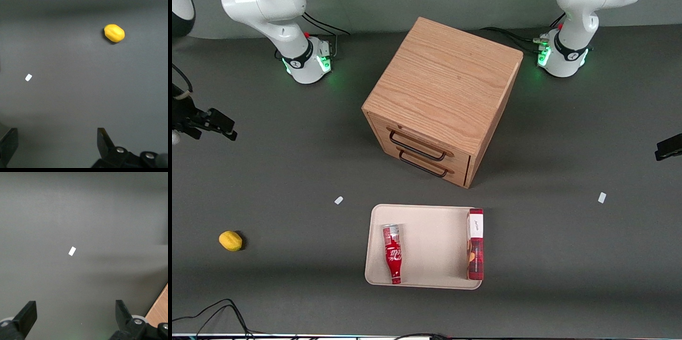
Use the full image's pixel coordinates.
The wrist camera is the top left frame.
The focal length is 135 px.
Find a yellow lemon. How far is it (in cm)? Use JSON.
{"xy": [114, 33], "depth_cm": 48.7}
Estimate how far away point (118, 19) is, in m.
0.530
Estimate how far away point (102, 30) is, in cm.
53.5
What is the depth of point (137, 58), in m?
0.541
